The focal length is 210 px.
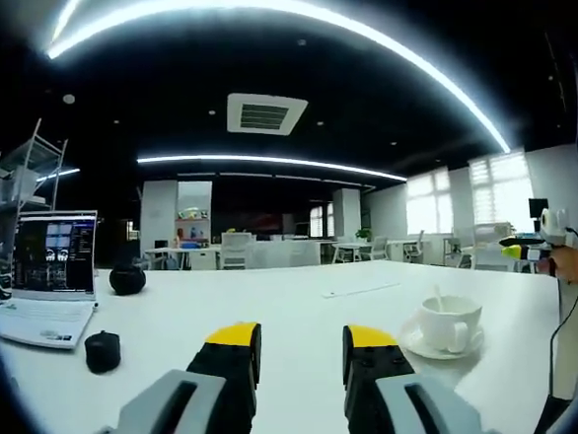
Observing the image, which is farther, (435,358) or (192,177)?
(192,177)

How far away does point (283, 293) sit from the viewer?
0.614 m

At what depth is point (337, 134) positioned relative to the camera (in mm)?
3221

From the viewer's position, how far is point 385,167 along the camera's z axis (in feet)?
15.021

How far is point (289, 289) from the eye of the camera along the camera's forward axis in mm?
663

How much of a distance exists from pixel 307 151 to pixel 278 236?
7.950 ft

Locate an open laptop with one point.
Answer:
(51, 274)

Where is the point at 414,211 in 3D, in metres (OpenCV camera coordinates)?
(3.502, -0.202, 5.072)

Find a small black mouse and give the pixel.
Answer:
(103, 350)

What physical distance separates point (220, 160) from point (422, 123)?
4016 mm

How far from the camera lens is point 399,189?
5.562 metres

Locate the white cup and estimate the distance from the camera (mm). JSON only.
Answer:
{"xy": [449, 320], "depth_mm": 174}

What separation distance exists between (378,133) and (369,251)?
240.7 centimetres

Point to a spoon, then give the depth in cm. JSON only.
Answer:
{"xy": [439, 300], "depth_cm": 25.0}

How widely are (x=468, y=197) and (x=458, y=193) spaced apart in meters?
0.304

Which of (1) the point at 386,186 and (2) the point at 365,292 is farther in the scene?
(1) the point at 386,186

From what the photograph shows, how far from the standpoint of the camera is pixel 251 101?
84.45 inches

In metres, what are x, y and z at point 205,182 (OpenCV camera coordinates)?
(-1.753, -0.733, 4.111)

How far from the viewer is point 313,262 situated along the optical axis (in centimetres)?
127.2

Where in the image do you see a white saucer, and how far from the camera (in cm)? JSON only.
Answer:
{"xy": [428, 347], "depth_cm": 20.6}

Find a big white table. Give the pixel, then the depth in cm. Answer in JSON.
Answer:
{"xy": [290, 314], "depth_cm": 43.7}

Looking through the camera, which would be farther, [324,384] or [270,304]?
[270,304]

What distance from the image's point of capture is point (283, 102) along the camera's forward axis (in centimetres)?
220.2
